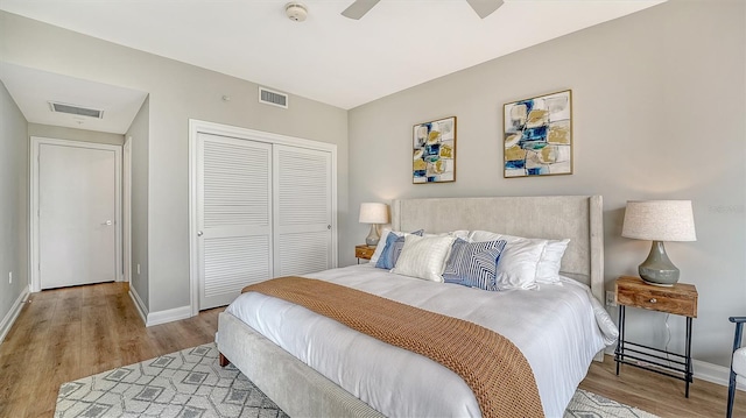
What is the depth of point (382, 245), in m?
3.318
